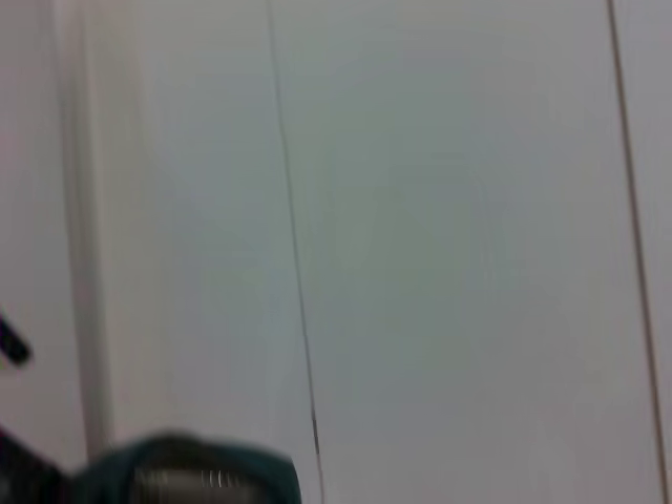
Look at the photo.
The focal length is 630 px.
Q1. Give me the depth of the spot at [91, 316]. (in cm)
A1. 139.7

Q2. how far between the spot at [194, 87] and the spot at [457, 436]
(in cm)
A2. 53.0

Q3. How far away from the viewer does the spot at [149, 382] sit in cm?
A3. 107.6

